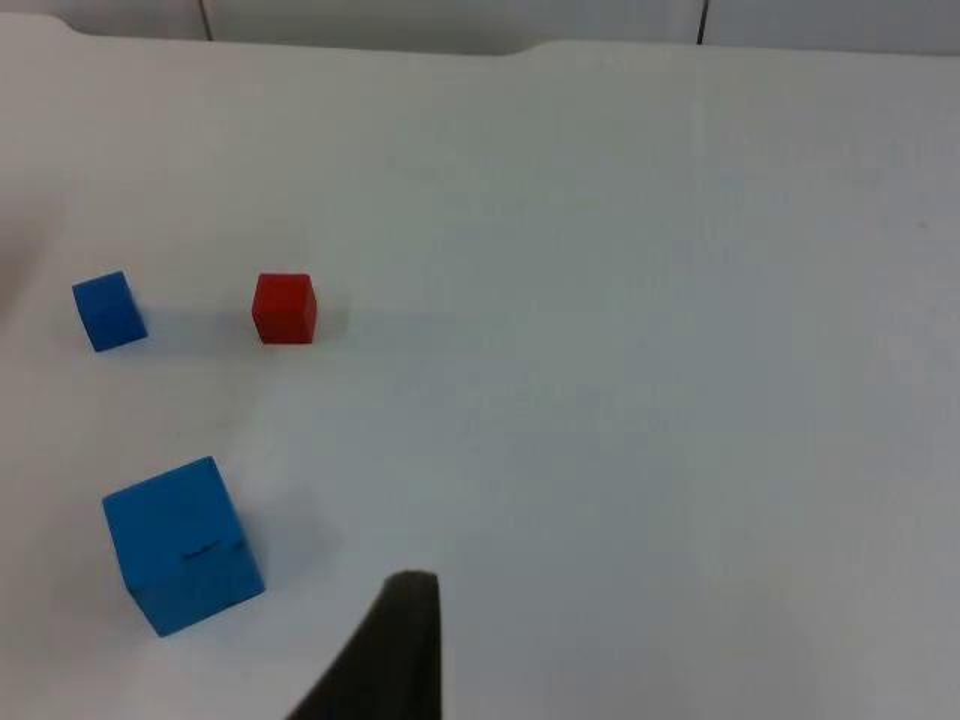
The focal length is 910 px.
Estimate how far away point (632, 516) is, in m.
0.442
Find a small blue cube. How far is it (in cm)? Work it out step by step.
Pixel: (110, 309)
Endpoints: (98, 276), (120, 345)
Apparent span = √((120 - 98)² + (345 - 276)²) = 72 px
Real span ≈ 4.0 cm
Depth = focal length · real span / apparent span = 910 · 4.0 / 72 = 50.6 cm
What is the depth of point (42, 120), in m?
0.669
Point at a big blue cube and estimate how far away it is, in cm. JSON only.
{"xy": [182, 546], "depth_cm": 38.4}
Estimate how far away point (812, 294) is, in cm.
53.9
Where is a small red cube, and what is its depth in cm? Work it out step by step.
Pixel: (285, 306)
Endpoints: (285, 273), (285, 344)
Apparent span = 344 - 273 = 71 px
Real span ≈ 4.0 cm
Depth = focal length · real span / apparent span = 910 · 4.0 / 71 = 51.3 cm
